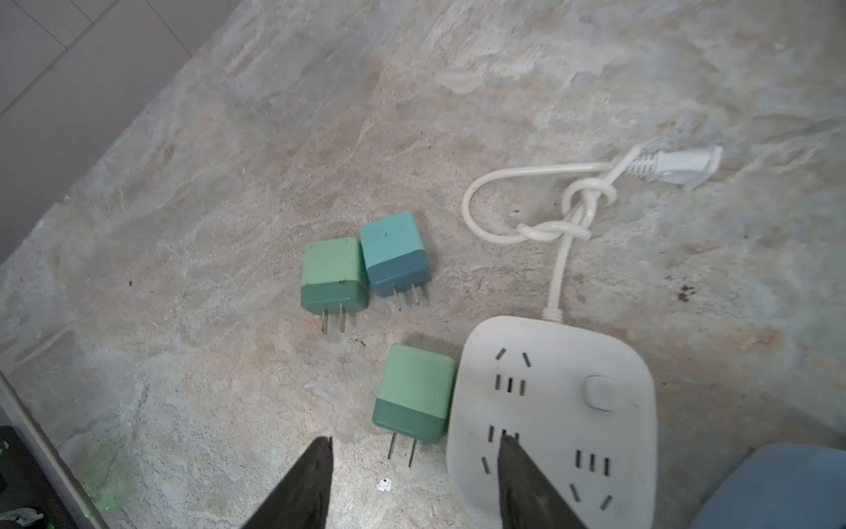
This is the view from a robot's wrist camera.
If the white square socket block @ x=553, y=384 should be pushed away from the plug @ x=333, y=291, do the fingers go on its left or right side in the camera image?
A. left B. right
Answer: A.
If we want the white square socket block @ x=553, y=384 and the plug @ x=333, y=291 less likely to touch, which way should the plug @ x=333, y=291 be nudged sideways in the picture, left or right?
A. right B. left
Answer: B.
